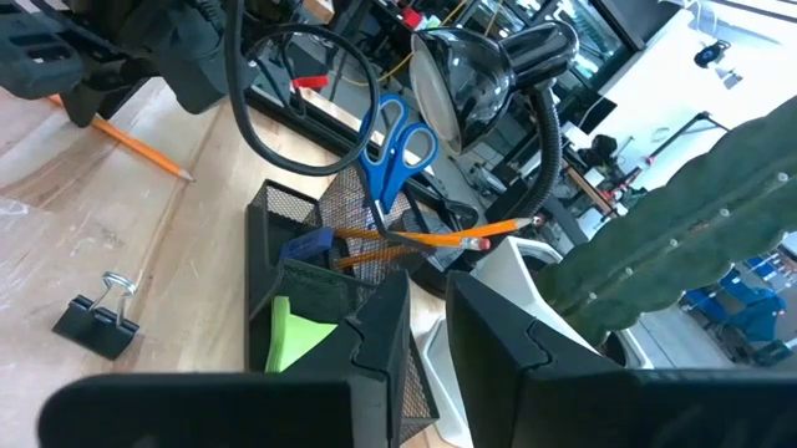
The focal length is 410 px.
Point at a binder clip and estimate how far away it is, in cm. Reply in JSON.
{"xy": [95, 327], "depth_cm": 20.0}
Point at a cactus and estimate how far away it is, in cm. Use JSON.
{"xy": [717, 217], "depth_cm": 24.1}
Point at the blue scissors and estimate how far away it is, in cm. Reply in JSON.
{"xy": [389, 172], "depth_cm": 34.4}
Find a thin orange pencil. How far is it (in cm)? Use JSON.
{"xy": [137, 144], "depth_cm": 32.3}
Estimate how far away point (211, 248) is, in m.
0.301
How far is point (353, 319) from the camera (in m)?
0.075
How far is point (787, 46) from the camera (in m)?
3.813
